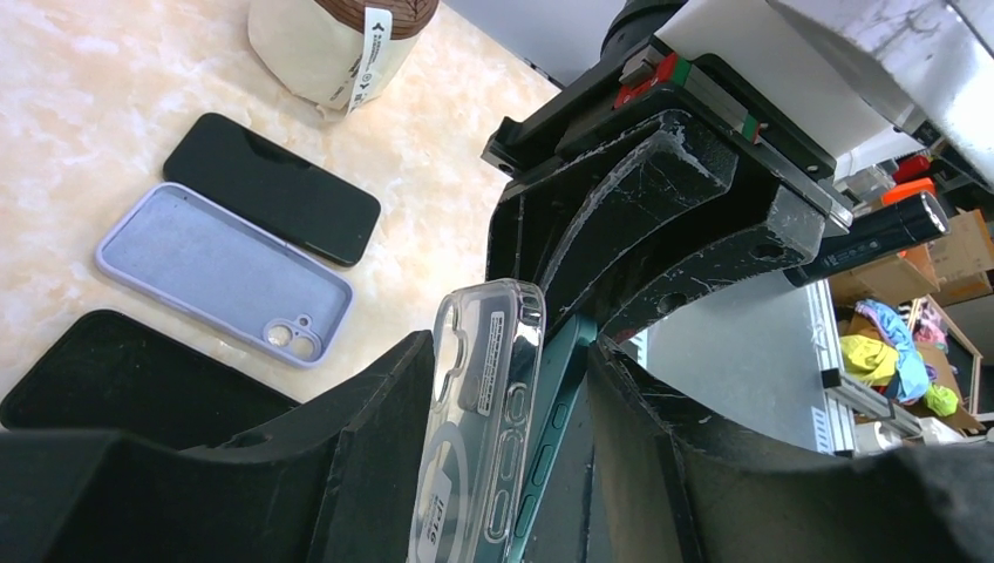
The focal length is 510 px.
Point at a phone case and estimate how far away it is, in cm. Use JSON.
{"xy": [181, 251], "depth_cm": 33.3}
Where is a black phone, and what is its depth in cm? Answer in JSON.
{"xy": [278, 190], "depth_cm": 38.5}
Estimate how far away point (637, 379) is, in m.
0.106
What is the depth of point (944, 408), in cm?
234.5
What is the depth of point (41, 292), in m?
0.288
